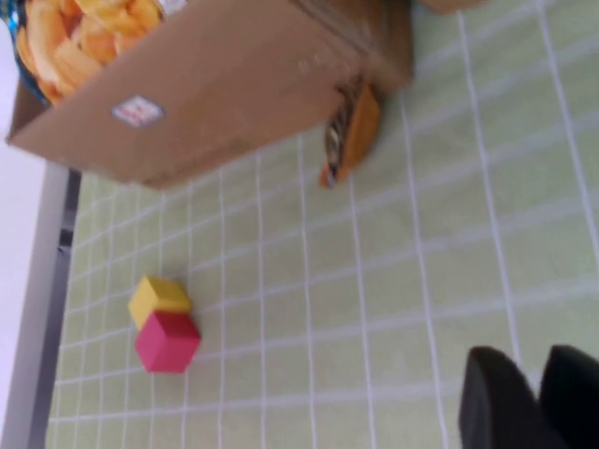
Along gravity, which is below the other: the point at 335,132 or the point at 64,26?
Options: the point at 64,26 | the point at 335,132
the point at 335,132
